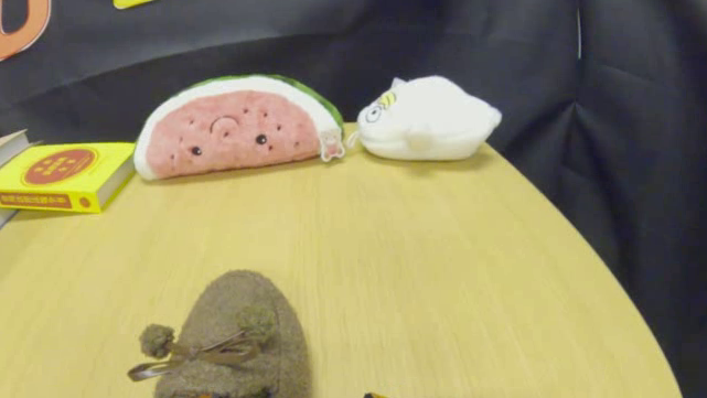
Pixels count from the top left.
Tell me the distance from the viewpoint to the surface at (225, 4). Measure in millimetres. ~604 millimetres.
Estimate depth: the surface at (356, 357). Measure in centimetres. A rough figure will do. ~22 centimetres.
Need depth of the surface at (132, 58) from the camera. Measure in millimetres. ~618 millimetres.
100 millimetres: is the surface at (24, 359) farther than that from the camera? Yes.
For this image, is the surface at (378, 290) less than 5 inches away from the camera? No.
